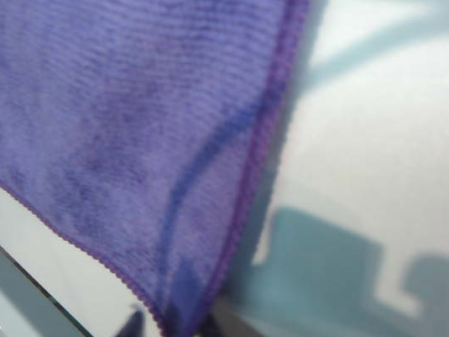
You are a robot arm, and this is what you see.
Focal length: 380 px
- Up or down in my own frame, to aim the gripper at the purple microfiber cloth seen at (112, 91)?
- Up
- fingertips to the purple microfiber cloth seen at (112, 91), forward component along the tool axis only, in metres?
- ~0.030 m
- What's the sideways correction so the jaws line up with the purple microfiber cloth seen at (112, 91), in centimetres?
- Left by 1.6 cm
